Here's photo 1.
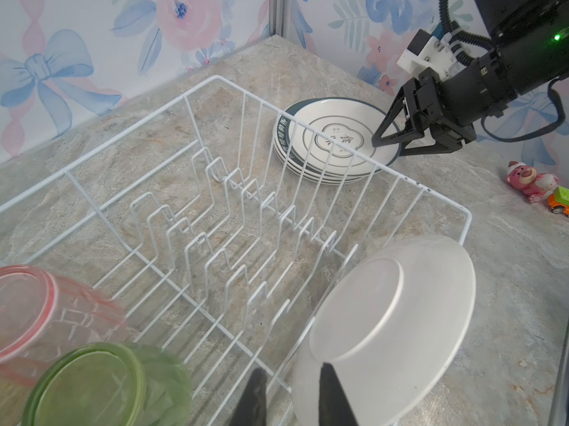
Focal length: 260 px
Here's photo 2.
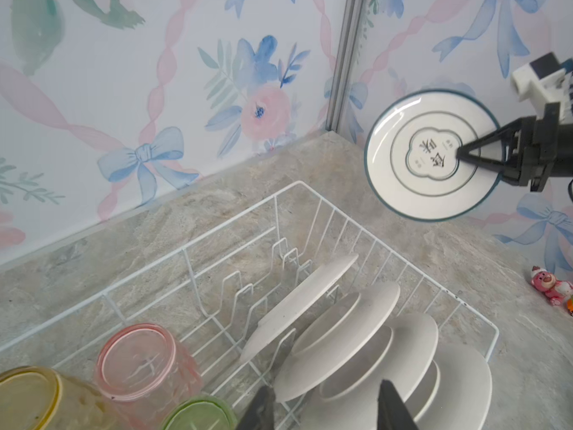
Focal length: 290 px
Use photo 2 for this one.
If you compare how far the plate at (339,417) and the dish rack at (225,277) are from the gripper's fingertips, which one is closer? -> the plate
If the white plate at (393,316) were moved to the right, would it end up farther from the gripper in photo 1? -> yes
